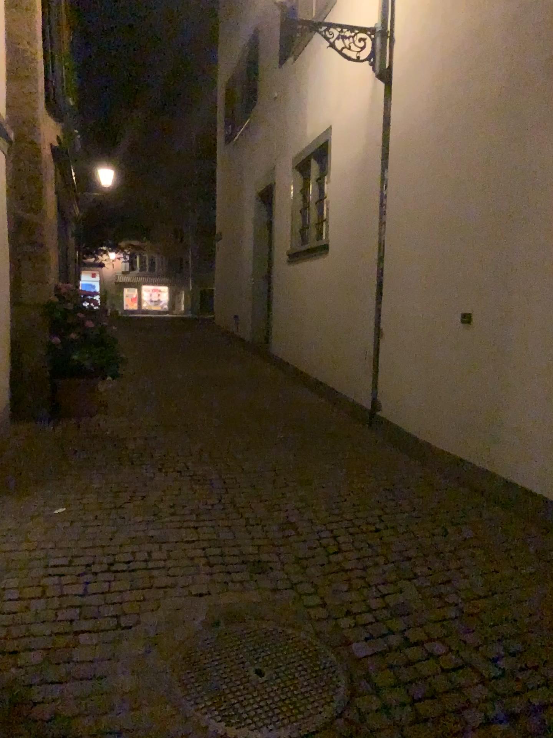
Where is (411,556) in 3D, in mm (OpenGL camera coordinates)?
(757, -1083, -3404)

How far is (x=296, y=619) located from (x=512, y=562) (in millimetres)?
1254

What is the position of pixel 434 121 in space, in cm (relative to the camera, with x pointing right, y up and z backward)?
(121, 182, -466)

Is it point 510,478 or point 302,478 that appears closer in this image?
point 510,478

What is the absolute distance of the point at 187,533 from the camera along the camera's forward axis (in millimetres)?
3662

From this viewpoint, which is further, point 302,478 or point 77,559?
point 302,478

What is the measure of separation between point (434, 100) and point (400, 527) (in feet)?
10.4

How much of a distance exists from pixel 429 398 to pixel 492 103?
7.10 feet

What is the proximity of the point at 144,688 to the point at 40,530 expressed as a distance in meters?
1.53

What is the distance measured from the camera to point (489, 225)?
422cm

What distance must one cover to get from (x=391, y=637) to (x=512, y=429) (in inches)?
71.1

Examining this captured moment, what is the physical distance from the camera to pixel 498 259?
4.11 meters

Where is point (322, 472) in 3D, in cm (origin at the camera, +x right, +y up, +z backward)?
(37, -87, -477)

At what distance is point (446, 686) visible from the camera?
238 centimetres

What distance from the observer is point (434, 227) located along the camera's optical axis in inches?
185

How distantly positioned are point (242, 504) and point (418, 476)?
137 cm

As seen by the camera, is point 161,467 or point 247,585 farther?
point 161,467

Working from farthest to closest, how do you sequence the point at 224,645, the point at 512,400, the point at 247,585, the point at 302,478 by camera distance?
the point at 302,478
the point at 512,400
the point at 247,585
the point at 224,645

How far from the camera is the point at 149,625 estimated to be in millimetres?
2711

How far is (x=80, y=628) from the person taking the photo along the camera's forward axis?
2654 millimetres

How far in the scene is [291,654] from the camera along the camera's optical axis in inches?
102

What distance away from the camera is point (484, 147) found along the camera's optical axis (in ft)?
13.9

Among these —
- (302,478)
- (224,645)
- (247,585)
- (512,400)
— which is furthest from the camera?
(302,478)
